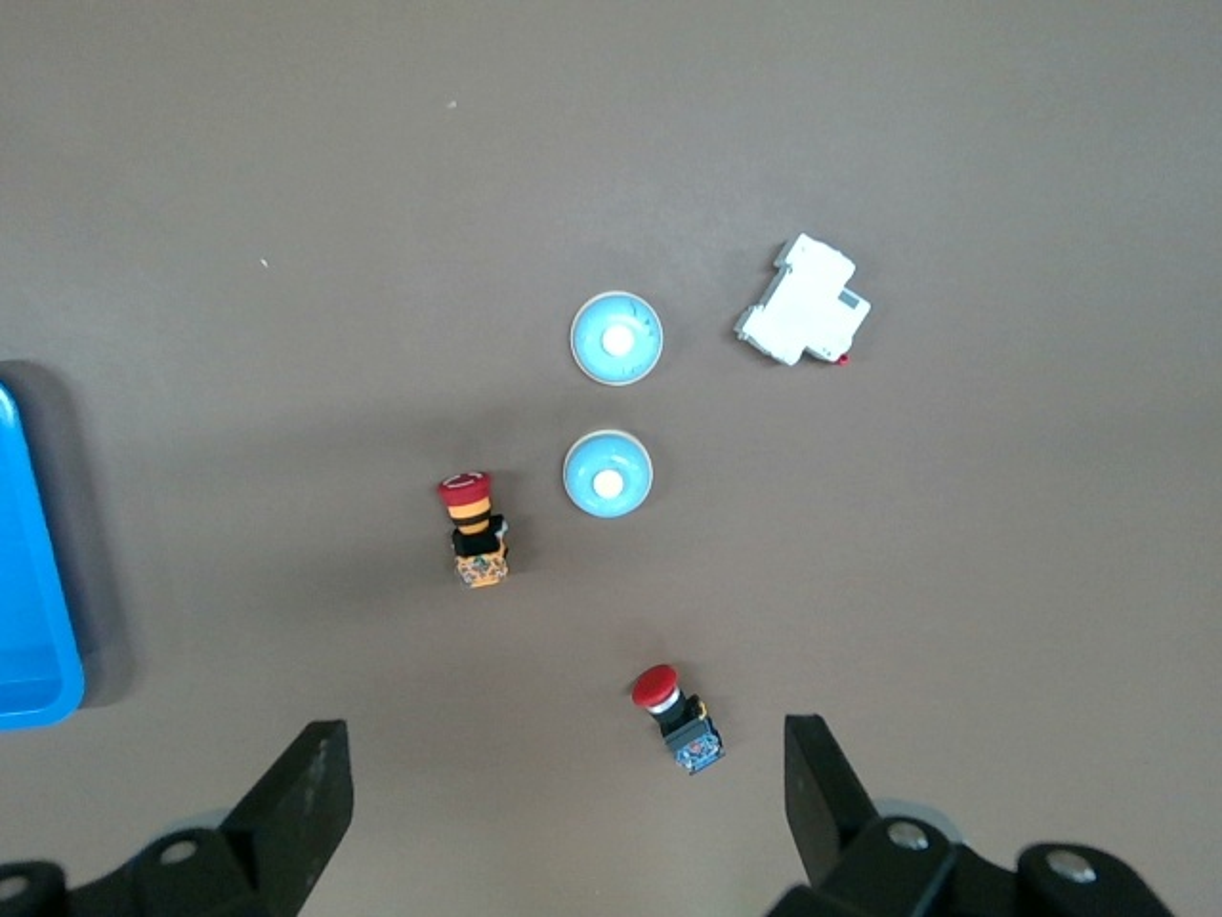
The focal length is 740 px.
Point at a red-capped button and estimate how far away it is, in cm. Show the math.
Location: (655, 686)
Edges: (637, 704), (672, 668)
Size in pixels = √((672 - 637)² + (704 - 668)²) = 50 px
True size ≈ 3.7 cm
Depth = focal length · true size / size in pixels = 740 · 3.7 / 50 = 54.8 cm
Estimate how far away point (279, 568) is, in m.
0.549
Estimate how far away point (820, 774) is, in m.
0.124
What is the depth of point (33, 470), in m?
0.530
